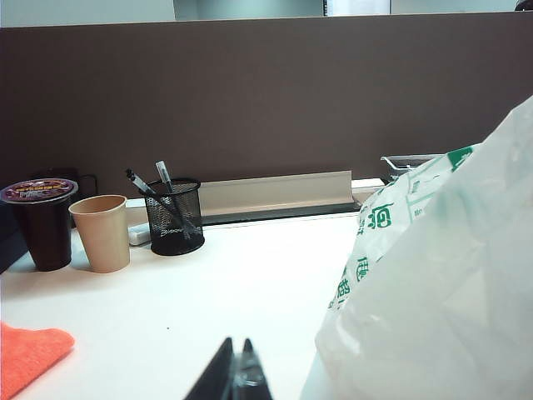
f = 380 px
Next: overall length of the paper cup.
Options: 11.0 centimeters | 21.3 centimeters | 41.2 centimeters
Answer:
11.0 centimeters
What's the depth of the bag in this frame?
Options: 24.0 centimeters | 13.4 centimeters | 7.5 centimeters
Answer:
24.0 centimeters
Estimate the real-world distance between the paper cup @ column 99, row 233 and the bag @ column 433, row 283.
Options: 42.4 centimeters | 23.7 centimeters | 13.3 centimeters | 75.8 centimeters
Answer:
42.4 centimeters
